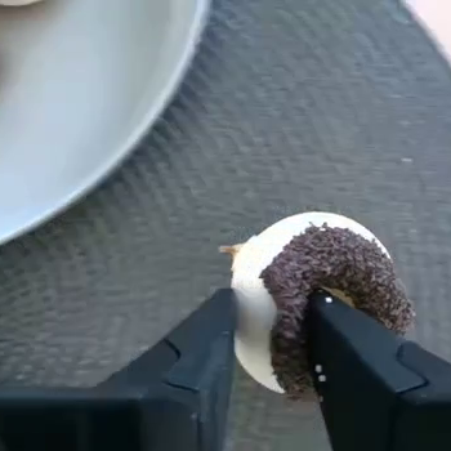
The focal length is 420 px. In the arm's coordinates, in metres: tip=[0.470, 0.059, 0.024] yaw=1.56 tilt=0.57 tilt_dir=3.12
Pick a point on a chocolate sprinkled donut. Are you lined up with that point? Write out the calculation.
Chocolate sprinkled donut: pixel (290, 280)
Where the gripper would land: (273, 309)
Gap right in the picture: about 0.003 m
Gap up in the picture: about 0.006 m
Picture right, in the arm's axes = (cos(yaw), sin(yaw)) = (cos(1.56), sin(1.56)) = (0.011, 1.000)
Picture up, in the arm's axes = (-sin(yaw), cos(yaw)) = (-1.000, 0.011)
Move = gap right * picture right + gap up * picture up = 0.003 * (0.011, 1.000) + 0.006 * (-1.000, 0.011) = (-0.006, 0.003) m
Target = tip + move = (0.470, 0.059) + (-0.006, 0.003) = (0.464, 0.062) m
Distance to move = sqrt((-0.006)^2 + 0.003^2) = 0.007 m
Lined up (within 0.02 m)? 0.007 < 0.02, so yes
